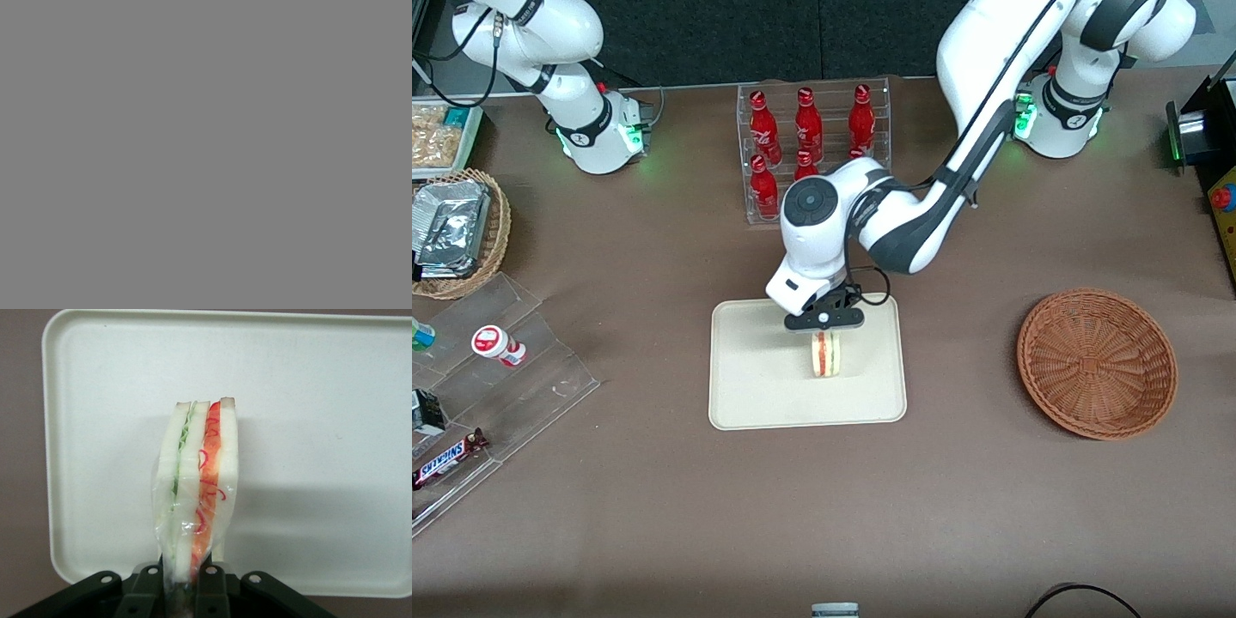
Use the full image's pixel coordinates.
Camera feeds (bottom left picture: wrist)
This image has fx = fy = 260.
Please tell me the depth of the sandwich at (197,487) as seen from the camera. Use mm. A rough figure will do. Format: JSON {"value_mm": 128}
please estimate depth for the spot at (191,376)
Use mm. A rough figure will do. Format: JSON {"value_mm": 247}
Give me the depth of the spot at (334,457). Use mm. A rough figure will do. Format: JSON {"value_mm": 252}
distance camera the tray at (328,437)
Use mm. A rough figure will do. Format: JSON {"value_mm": 250}
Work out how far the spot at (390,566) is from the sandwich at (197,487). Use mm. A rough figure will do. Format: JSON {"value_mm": 252}
